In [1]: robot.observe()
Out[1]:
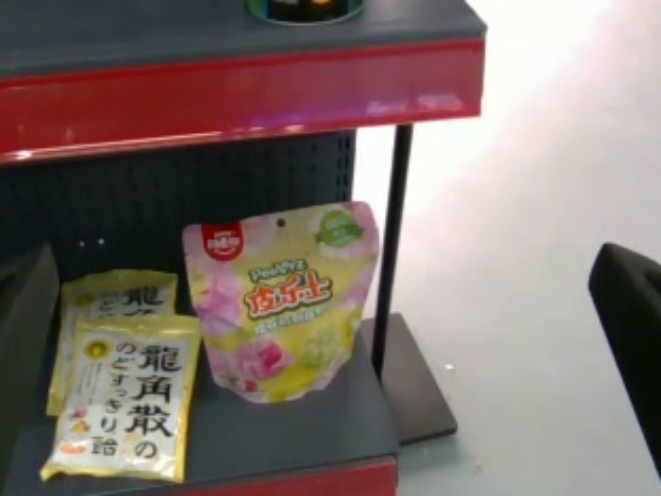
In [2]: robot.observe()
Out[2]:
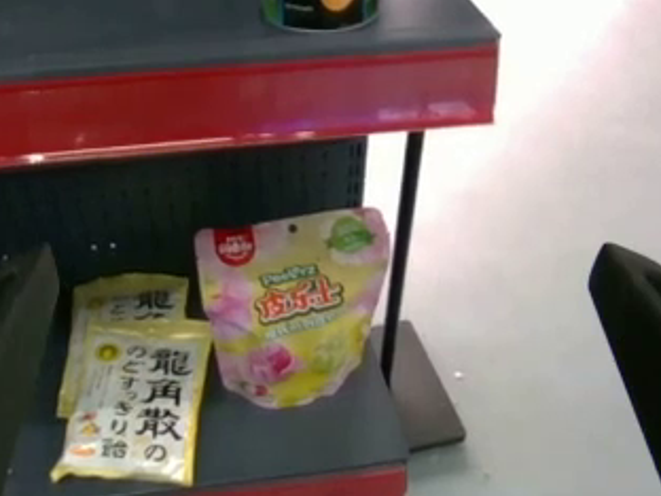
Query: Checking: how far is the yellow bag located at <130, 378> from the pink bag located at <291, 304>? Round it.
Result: 20cm
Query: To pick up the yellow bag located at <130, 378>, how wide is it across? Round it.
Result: 12cm
